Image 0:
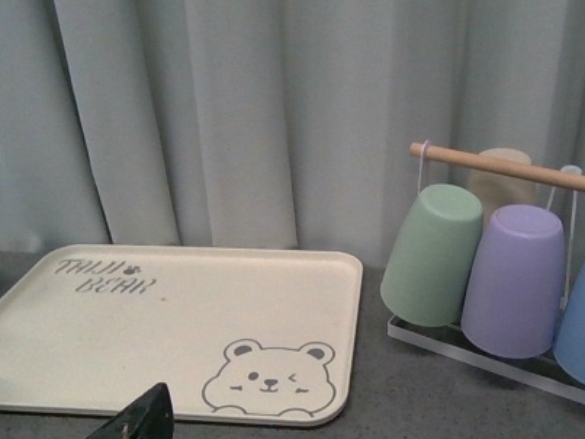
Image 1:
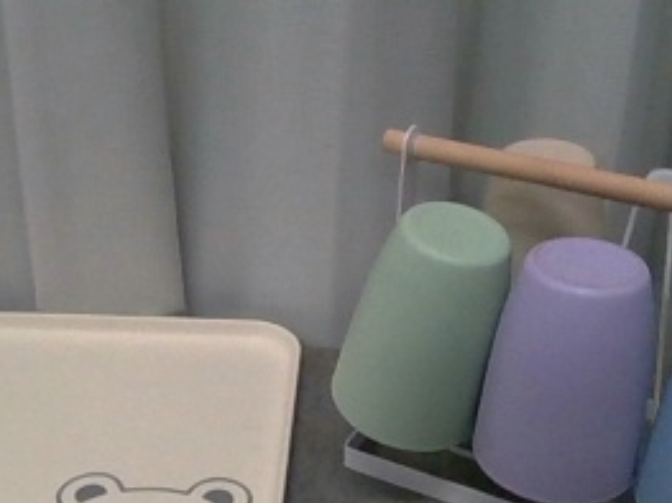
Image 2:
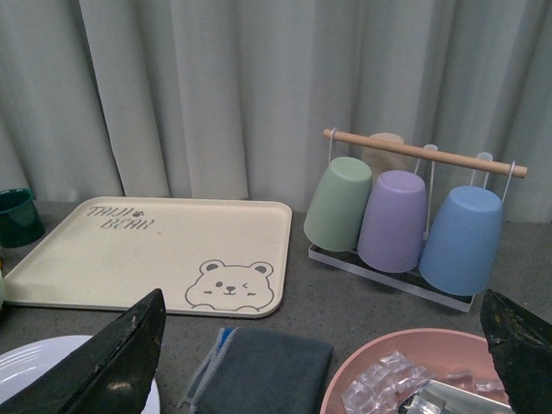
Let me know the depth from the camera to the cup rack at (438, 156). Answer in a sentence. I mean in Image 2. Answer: The cup rack at (438, 156) sits about 0.480 metres away.
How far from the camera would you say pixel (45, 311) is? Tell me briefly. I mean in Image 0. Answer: 0.639 metres from the camera.
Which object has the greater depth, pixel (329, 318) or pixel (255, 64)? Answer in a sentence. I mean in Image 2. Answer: My answer is pixel (255, 64).
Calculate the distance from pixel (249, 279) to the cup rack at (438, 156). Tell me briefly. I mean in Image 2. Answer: About 0.295 metres apart.
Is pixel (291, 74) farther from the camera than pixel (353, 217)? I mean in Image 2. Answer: Yes
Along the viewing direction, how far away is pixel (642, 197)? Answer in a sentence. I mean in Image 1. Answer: I'd say 0.509 metres.
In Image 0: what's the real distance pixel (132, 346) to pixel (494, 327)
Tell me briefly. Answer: ~0.344 metres
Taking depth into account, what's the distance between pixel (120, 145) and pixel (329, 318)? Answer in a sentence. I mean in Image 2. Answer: They're about 0.446 metres apart.
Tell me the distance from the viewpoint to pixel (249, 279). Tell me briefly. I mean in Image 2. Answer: Approximately 0.531 metres.
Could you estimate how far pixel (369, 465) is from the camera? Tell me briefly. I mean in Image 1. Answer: Close to 0.547 metres.
